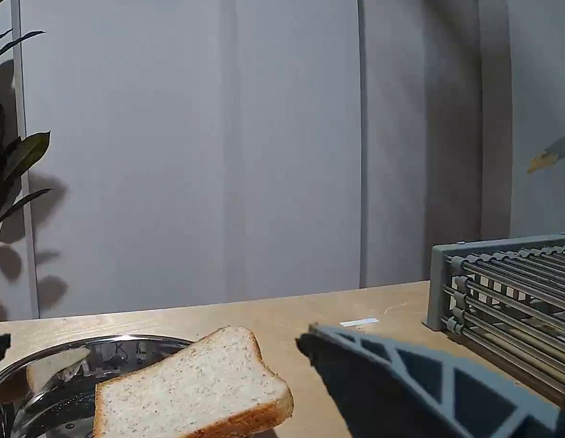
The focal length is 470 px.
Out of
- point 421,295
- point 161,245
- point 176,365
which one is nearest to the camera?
point 176,365

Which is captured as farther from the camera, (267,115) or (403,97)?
(403,97)

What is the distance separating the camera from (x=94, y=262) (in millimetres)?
1755

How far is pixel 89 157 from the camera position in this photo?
1689 millimetres

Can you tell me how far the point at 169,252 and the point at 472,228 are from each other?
4.912ft

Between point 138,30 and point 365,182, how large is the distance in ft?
3.856

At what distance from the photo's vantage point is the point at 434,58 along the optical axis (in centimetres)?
224.2

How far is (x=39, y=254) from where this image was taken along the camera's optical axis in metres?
1.664

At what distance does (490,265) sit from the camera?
48.9cm

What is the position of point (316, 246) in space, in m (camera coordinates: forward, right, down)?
(1.892, 0.141, 0.110)

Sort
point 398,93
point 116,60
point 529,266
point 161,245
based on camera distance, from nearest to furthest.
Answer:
1. point 529,266
2. point 116,60
3. point 161,245
4. point 398,93

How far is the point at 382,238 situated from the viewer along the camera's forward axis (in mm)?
2249

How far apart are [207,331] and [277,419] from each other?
9.53 inches

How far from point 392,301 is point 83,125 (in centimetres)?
144.7

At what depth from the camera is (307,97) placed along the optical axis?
179.3 cm

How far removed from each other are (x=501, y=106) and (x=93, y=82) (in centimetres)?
181.9

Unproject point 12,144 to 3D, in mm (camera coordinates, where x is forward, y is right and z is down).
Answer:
(1364, -869, -245)

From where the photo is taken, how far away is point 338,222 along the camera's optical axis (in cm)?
191.5

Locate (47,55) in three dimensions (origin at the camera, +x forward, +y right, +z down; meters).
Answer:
(1.573, -0.860, -0.622)

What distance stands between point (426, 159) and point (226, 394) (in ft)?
7.029

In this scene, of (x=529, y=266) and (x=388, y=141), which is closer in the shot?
(x=529, y=266)

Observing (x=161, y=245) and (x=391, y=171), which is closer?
(x=161, y=245)

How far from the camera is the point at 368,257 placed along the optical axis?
223.5 cm
